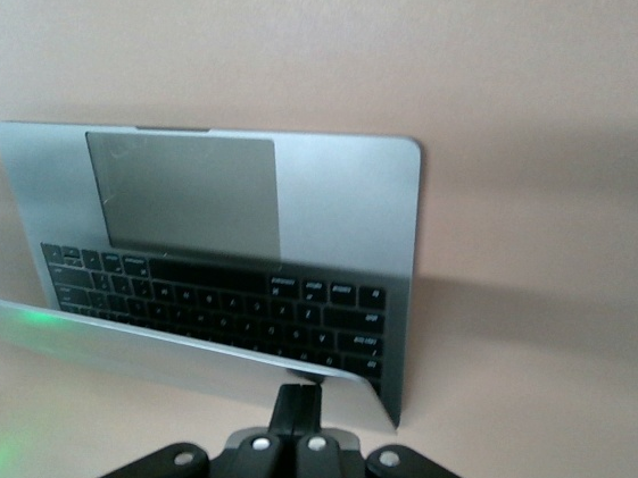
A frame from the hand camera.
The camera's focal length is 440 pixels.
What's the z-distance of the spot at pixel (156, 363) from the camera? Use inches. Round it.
approx. 8 in
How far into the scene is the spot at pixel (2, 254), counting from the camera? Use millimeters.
approx. 378 mm
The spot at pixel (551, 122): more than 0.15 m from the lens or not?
yes
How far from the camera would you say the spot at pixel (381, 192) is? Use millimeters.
approx. 251 mm
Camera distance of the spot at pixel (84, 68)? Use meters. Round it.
approx. 0.29 m
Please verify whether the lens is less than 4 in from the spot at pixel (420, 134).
no
